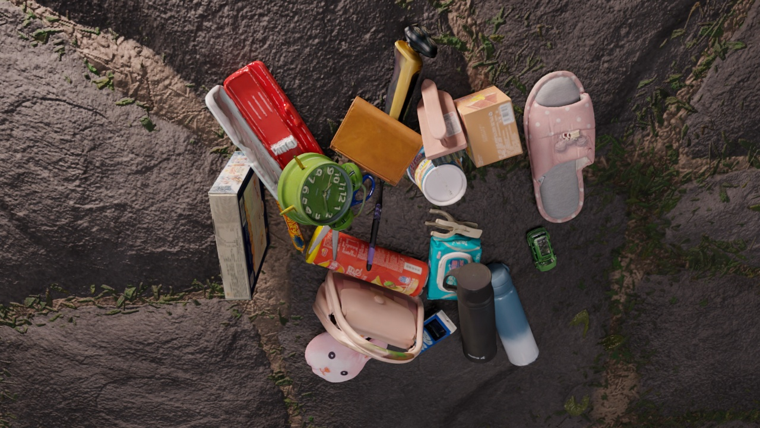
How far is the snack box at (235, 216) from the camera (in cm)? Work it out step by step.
Edges: (230, 158), (251, 299)
True size across the line of sight ≈ 22.7 cm
Size in pixels = √((251 - 230)² + (299 - 158)²) = 143 px
Focal length ≈ 540 px
Depth = focal length × true size / size in pixels = 540 × 22.7 / 143 = 85.7 cm
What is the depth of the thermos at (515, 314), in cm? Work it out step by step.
Edges: (489, 263), (527, 365)
True size across the line of sight ≈ 21.0 cm
Size in pixels = √((527 - 489)² + (365 - 263)²) = 109 px
Depth = focal length × true size / size in pixels = 540 × 21.0 / 109 = 104.0 cm
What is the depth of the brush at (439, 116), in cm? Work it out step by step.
Edges: (428, 78), (444, 163)
True size across the line of sight ≈ 13.3 cm
Size in pixels = √((444 - 428)² + (163 - 78)²) = 86 px
Depth = focal length × true size / size in pixels = 540 × 13.3 / 86 = 83.5 cm
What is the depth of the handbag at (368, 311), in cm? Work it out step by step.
Edges: (312, 305), (422, 339)
True size across the line of sight ≈ 19.8 cm
Size in pixels = √((422 - 312)² + (339 - 305)²) = 115 px
Depth = focal length × true size / size in pixels = 540 × 19.8 / 115 = 93.0 cm
